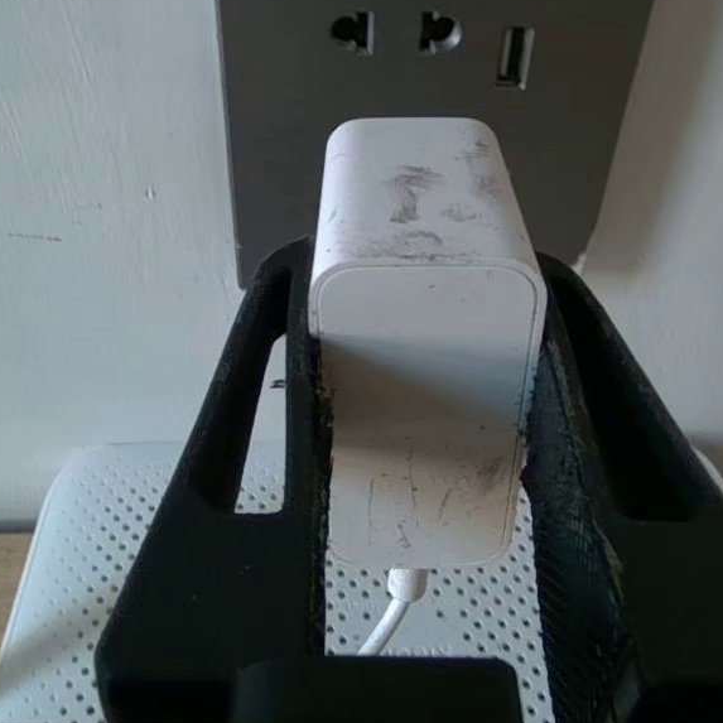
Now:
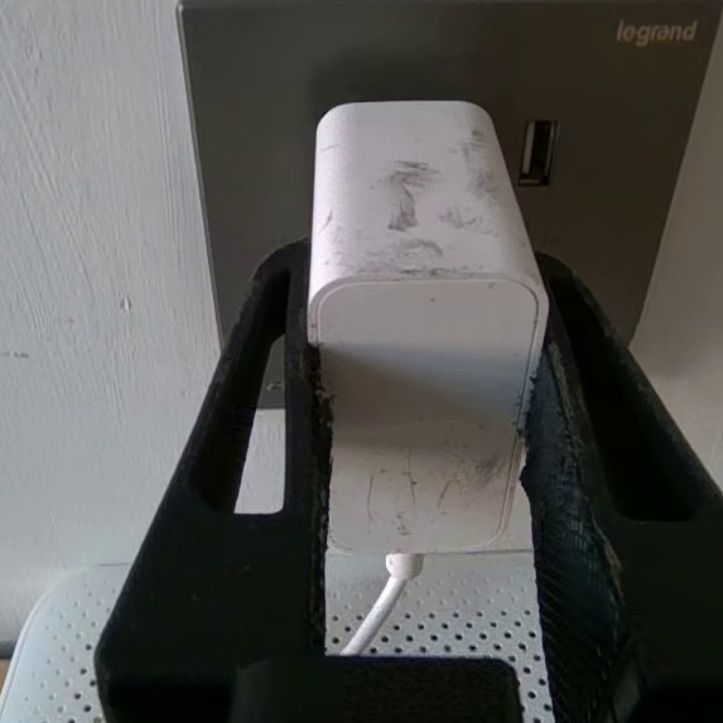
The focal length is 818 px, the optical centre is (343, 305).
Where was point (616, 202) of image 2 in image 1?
[580, 102]
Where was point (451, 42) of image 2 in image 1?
out of view
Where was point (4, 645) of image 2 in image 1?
[23, 522]
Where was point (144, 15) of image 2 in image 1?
out of view
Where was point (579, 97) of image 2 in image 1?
[550, 6]
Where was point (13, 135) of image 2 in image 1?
[57, 32]
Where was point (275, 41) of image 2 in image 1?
out of view
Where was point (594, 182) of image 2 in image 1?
[562, 83]
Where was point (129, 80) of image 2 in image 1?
out of view
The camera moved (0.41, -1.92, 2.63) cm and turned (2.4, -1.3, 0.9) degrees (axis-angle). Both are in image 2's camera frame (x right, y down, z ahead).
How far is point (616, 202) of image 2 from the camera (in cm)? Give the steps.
Same point in image 1: (580, 102)
Lens distortion: small
Corrected for the turn = (580, 102) rotated by (-2.4, 1.3, -0.9) degrees = (595, 133)
Disparity in y = 133 - 202 = -69 px
Pixels from centre = 133 - 305 = -172 px
Depth = (focal length * move down - pixels from centre * move ahead) / disparity = (818 * (-1.92) - (-172) * 2.63) / (-69) = (-1570.56 - (-452.36)) / (-69) = -1118.2 / (-69) = 16.2 cm
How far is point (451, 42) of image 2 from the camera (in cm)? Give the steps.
Same point in image 1: out of view, so can't triangulate
Depth ~ 14.1 cm
